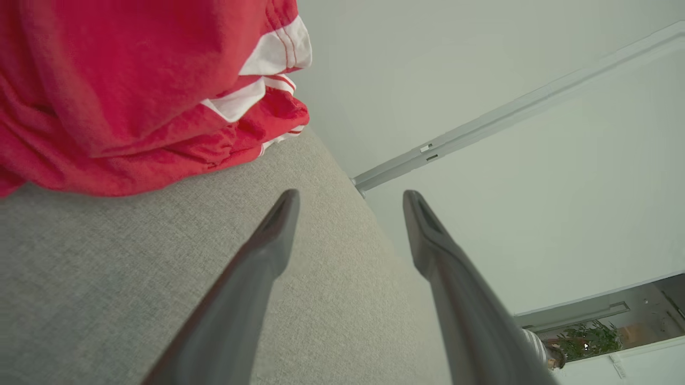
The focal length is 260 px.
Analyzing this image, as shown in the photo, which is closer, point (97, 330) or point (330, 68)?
point (97, 330)

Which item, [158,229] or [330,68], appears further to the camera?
[330,68]

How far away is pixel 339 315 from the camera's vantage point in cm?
24.7

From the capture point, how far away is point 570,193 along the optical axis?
73.6 cm

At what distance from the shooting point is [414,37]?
0.557m

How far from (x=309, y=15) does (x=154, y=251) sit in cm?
56.9

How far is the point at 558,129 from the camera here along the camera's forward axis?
63.2cm

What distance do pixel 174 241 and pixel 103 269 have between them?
3.7 centimetres

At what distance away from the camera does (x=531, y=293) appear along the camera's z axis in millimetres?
1016

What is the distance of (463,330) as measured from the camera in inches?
2.45

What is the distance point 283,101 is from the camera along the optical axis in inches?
8.65

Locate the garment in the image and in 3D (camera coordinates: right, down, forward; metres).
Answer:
(122,91), at (-0.084, -0.036, 0.096)

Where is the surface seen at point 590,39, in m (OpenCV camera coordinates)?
(0.517, -0.302, 0.512)

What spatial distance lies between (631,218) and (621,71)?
49.9 cm

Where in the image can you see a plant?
(589,340)

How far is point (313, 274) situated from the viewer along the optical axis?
241 millimetres

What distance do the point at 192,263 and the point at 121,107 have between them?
3.82 inches

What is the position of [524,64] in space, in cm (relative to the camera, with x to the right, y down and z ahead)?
(40.6, -26.6, 56.6)

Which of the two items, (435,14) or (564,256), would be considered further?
(564,256)
